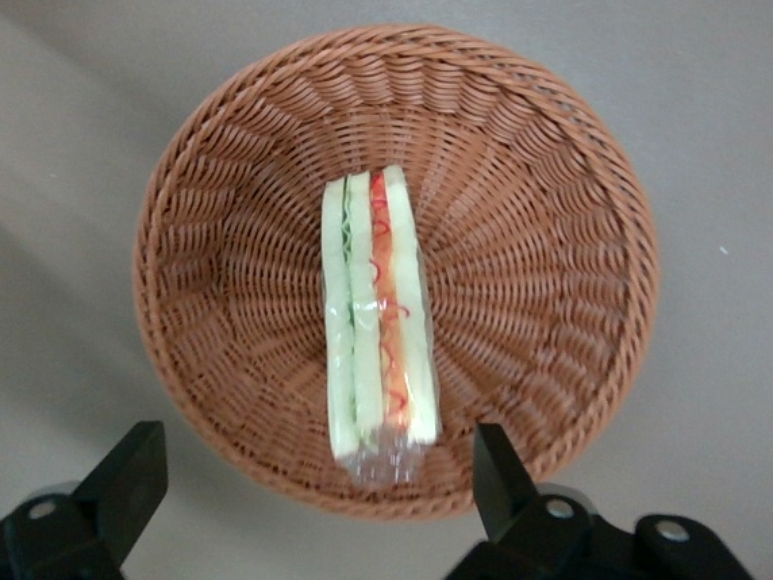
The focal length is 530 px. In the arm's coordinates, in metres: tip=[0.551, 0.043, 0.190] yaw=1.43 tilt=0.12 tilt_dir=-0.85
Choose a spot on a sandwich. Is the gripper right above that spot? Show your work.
Sandwich: pixel (381, 315)
Spot straight below the gripper: (353, 317)
Error right in the image: about 0.014 m
Error up in the image: about 0.001 m
Image right, in the arm's axes = (cos(yaw), sin(yaw)) = (cos(1.43), sin(1.43)) = (0.140, 0.990)
Image up, in the arm's axes = (-sin(yaw), cos(yaw)) = (-0.990, 0.140)
Move = error right * image right + error up * image up = 0.014 * (0.140, 0.990) + 0.001 * (-0.990, 0.140) = (0.001, 0.014) m
New position = tip + move = (0.551, 0.043) + (0.001, 0.014) = (0.552, 0.057) m
Distance to move = sqrt(0.001^2 + 0.014^2) = 0.014 m
Lined up (within 0.02 m)? 0.014 < 0.02, so yes
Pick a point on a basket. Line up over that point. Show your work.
Basket: pixel (535, 244)
Spot straight below the gripper: (353, 317)
Error right in the image: about 0.105 m
Error up in the image: about 0.020 m
Image right, in the arm's axes = (cos(yaw), sin(yaw)) = (cos(1.43), sin(1.43)) = (0.140, 0.990)
Image up, in the arm's axes = (-sin(yaw), cos(yaw)) = (-0.990, 0.140)
Move = error right * image right + error up * image up = 0.105 * (0.140, 0.990) + 0.020 * (-0.990, 0.140) = (-0.005, 0.107) m
New position = tip + move = (0.551, 0.043) + (-0.005, 0.107) = (0.546, 0.150) m
Distance to move = sqrt((-0.005)^2 + 0.107^2) = 0.107 m
Lined up before the move (within 0.02 m)? 0.107 >= 0.02, so no
